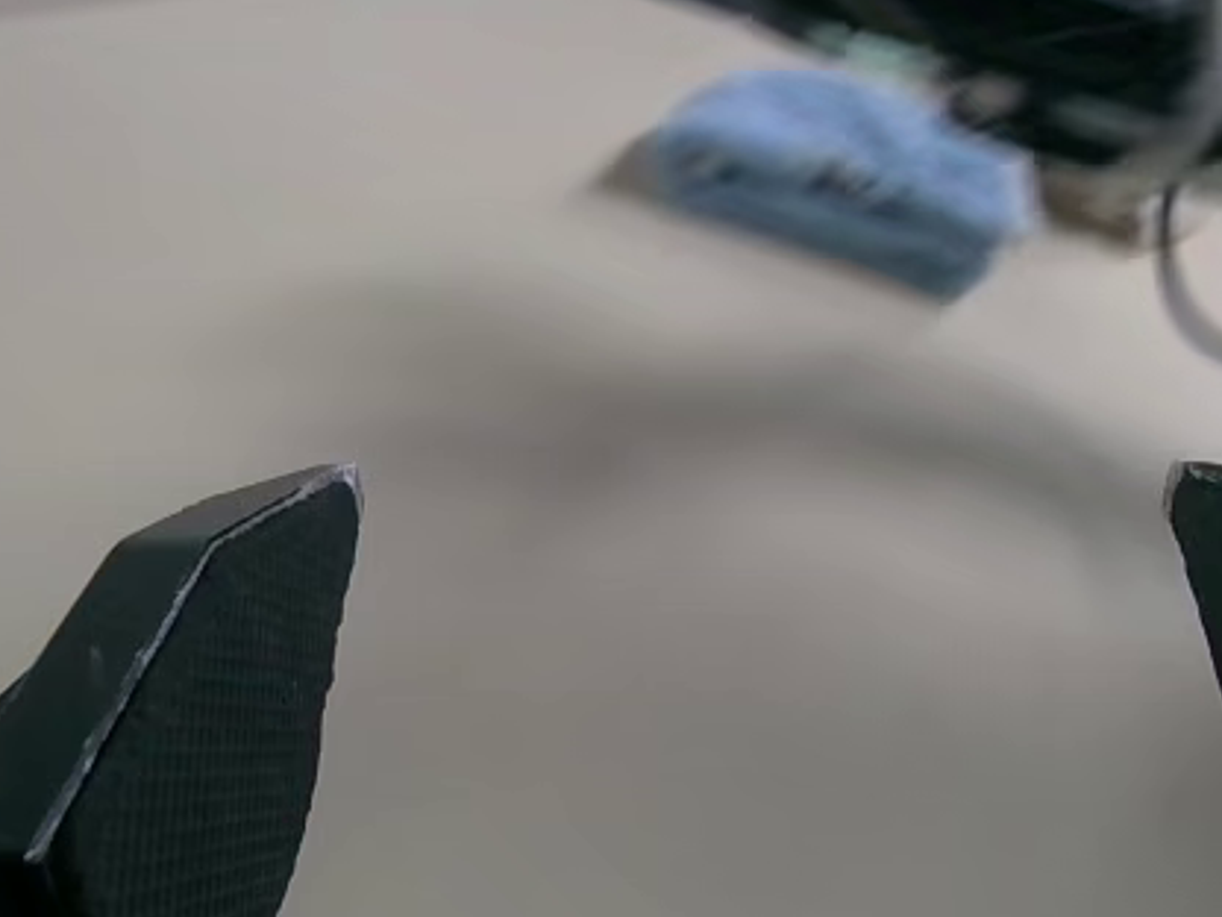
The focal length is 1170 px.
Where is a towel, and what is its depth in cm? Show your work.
Location: (823, 163)
Edge pixels: (678, 112), (1025, 231)
Apparent size = sqrt((1025 - 678)^2 + (231 - 112)^2) = 367 px
Physical size ≈ 15.4 cm
Depth = focal length * physical size / apparent size = 1170 * 15.4 / 367 = 49.1 cm
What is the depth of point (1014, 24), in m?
0.25
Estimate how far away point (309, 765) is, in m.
0.09
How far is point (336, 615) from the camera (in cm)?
9.8
